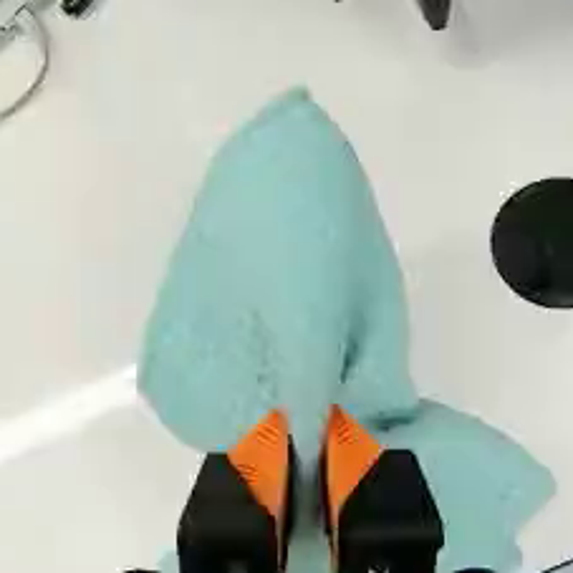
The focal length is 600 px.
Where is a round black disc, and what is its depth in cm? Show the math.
Position in the image: (561, 238)
Edge pixels: (560, 180), (560, 306)
Apparent size = 306 - 180 = 126 px
True size ~ 8.5 cm
Distance = focal length * true size / apparent size = 600 * 8.5 / 126 = 40.5 cm
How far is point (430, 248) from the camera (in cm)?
41.2
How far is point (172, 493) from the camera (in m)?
0.415
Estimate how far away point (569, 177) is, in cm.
40.4
